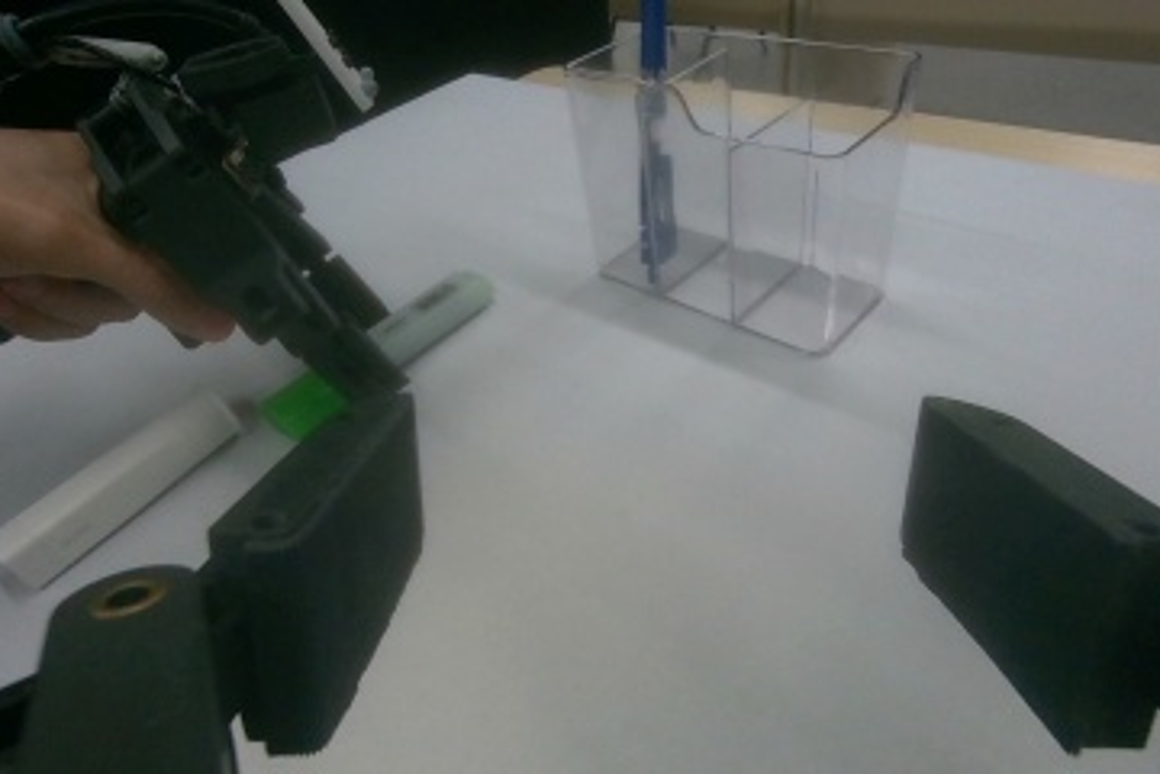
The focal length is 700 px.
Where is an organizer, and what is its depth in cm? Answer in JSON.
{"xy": [742, 153], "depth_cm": 25.1}
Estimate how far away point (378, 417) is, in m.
0.088
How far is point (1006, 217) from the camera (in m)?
0.347
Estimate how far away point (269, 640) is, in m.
0.065
